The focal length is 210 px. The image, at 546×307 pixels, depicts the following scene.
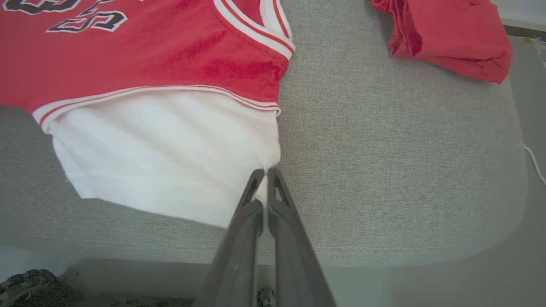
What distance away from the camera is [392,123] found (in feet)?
0.679

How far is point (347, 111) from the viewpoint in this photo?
8.08 inches

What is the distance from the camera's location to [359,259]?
0.641ft

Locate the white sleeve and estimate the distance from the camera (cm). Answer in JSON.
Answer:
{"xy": [171, 157], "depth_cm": 15.2}

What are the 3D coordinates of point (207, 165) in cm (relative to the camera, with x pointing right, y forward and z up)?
(-4.9, 15.3, 0.3)

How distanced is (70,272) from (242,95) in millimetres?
227

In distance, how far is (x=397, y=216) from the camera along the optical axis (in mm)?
199

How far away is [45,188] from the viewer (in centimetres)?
18.6

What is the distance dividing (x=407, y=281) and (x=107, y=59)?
33.7 cm

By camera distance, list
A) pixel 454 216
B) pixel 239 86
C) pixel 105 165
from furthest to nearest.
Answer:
pixel 454 216 > pixel 239 86 > pixel 105 165

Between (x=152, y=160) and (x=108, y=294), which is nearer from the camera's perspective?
(x=152, y=160)

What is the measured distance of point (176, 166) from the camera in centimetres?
15.1

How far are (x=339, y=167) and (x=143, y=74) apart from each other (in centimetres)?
18.7

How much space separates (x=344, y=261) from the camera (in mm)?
194

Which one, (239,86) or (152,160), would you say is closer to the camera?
(152,160)

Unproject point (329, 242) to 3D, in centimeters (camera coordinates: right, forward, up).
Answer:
(5.3, 19.4, -6.9)

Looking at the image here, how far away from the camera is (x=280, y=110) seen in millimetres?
186

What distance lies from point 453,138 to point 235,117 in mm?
224
